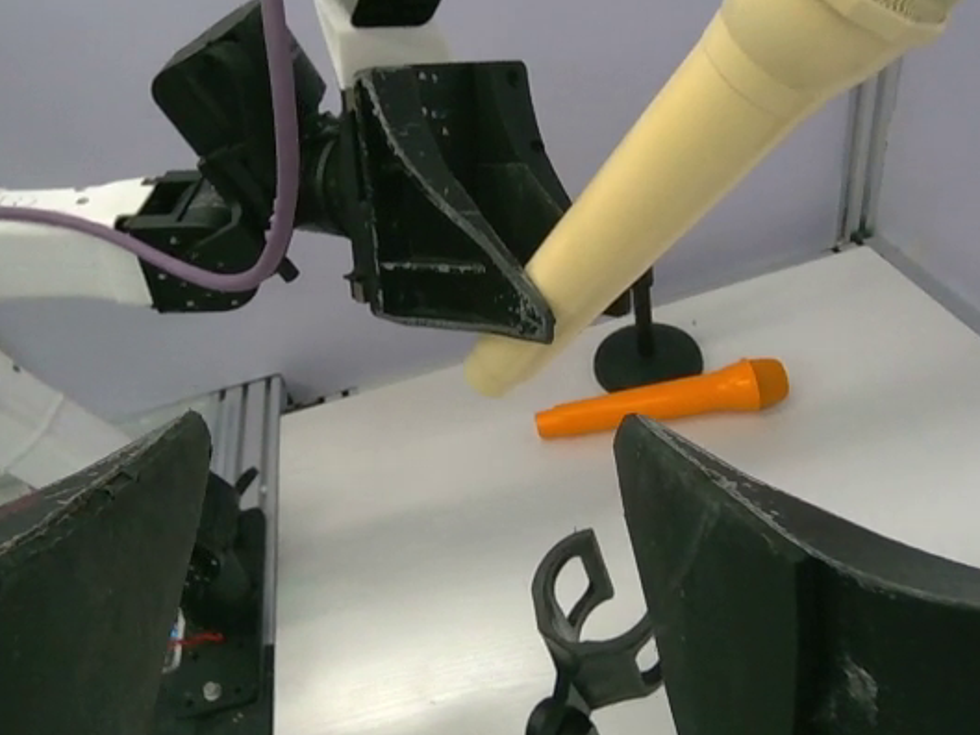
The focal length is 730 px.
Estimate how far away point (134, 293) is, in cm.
39.0
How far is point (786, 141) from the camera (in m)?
0.814
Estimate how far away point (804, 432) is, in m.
0.649
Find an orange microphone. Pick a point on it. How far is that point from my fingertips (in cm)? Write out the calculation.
Where the fingertips would meet: pixel (415, 430), depth ≈ 14.9 cm
Orange microphone: pixel (749, 386), depth ≈ 65.7 cm
Ahead = object depth - fingertip depth = 65.7 - 14.9 = 50.8 cm
Right of the fingertips ≈ 29.1 cm
Down from the fingertips ≈ 2.9 cm
Total distance = sqrt(ahead^2 + right^2 + down^2) = sqrt(50.8^2 + 29.1^2 + 2.9^2) = 58.6 cm
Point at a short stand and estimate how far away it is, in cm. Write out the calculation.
Position in the image: (649, 352)
Opposite edges: (595, 370), (667, 325)
Size in the image = sqrt((667 - 595)^2 + (370 - 325)^2) = 85 px
Actual size ≈ 9.4 cm
Depth = focal length * actual size / size in the image = 730 * 9.4 / 85 = 80.7 cm
